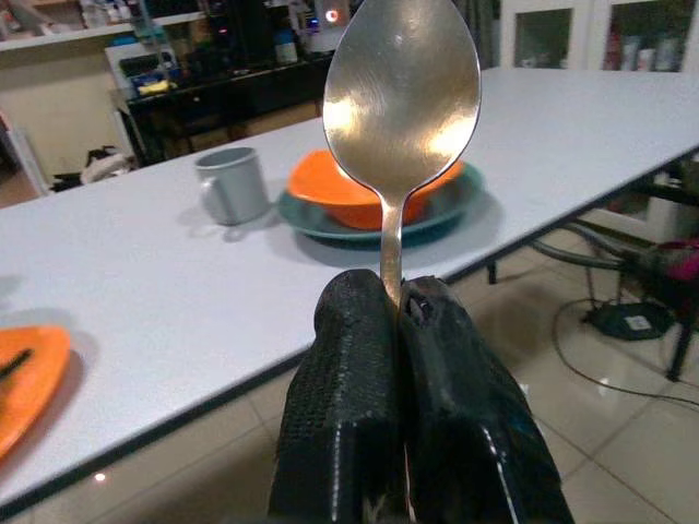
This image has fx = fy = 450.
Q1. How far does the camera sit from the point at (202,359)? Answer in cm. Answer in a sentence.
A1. Along the camera's viewing axis, the point at (202,359) is 32.8 cm out.

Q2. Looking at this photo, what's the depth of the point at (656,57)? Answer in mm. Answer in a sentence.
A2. The point at (656,57) sits 1318 mm from the camera.

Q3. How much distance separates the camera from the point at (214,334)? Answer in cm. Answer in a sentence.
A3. The estimated depth of the point at (214,334) from the camera is 35.1 cm.

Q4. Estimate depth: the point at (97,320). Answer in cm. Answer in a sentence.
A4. In this image, the depth of the point at (97,320) is roughly 39.1 cm.

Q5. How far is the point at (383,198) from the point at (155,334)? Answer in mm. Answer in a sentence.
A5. The segment joining the point at (383,198) and the point at (155,334) has a length of 306 mm.

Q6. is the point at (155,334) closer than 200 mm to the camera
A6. Nope.

